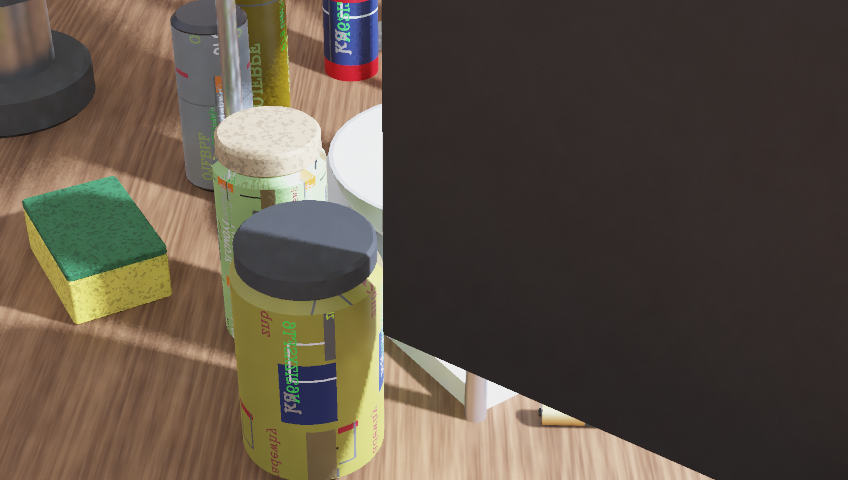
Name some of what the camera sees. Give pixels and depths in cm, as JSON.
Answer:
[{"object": "jar", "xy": [309, 339], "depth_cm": 65.8}]

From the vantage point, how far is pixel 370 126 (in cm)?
92.3

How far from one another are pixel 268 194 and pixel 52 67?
0.39 m

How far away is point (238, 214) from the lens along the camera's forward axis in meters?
0.75

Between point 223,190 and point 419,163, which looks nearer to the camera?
point 419,163

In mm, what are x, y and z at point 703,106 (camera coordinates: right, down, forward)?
(108, -51, 503)

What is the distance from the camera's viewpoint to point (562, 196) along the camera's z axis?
564 mm

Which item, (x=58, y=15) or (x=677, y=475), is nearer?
(x=677, y=475)

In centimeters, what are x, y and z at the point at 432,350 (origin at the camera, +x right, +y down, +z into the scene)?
(0.4, 5.6, 65.9)

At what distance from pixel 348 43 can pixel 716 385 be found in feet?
2.00

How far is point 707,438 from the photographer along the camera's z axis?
58.2cm

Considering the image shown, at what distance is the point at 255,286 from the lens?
65.3 centimetres

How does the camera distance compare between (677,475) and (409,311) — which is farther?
(677,475)

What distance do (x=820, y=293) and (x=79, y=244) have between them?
49.8 cm

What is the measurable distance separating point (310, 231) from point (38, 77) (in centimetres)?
45.8

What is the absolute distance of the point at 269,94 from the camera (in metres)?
1.04

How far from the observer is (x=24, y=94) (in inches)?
39.99

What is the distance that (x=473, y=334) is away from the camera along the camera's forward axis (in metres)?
0.64
